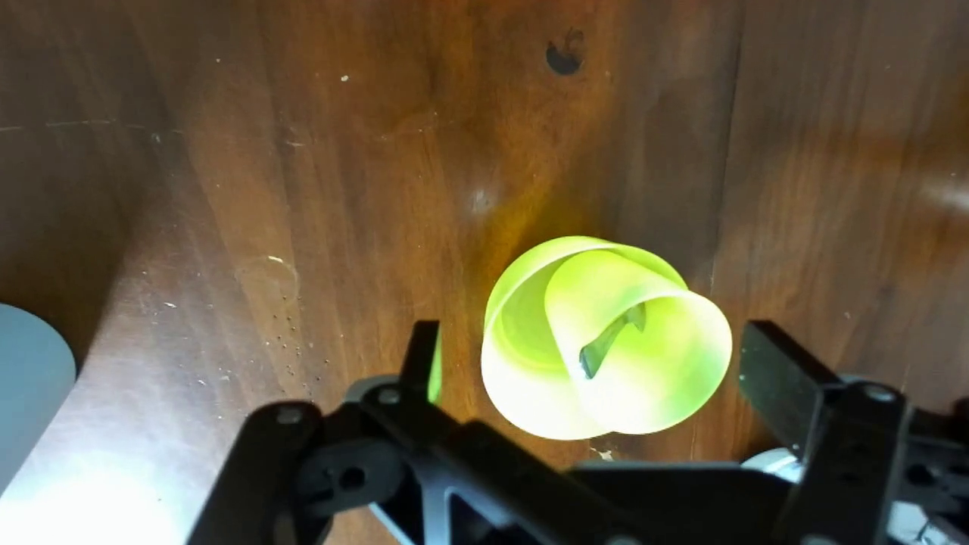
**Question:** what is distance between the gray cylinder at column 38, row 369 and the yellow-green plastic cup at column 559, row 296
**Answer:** about 0.254m

